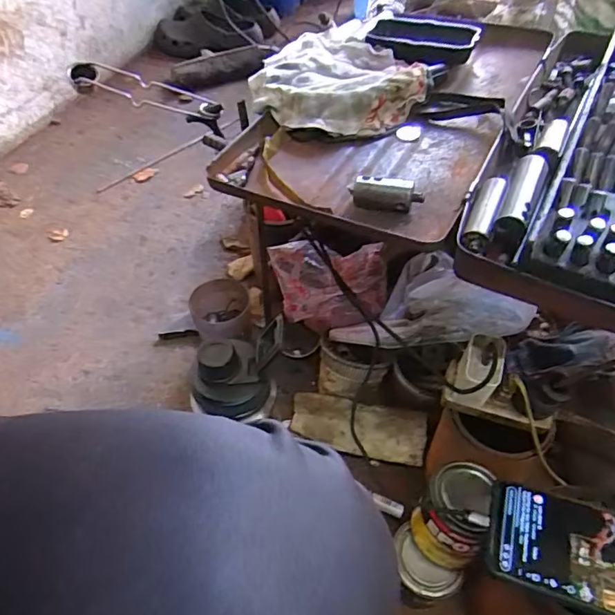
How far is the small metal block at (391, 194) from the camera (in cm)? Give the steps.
Endpoints: (349, 191), (424, 198)
True size ≈ 5.7 cm
Size in pixels = sqrt((424 - 349)^2 + (198 - 191)^2) = 75 px
Focal length ≈ 520 px
Depth = focal length * true size / size in pixels = 520 * 5.7 / 75 = 39.5 cm
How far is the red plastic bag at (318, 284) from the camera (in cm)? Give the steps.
Endpoints: (271, 266), (386, 266)
True size ≈ 14.8 cm
Size in pixels = 386 - 271 = 115 px
Depth = focal length * true size / size in pixels = 520 * 14.8 / 115 = 66.9 cm
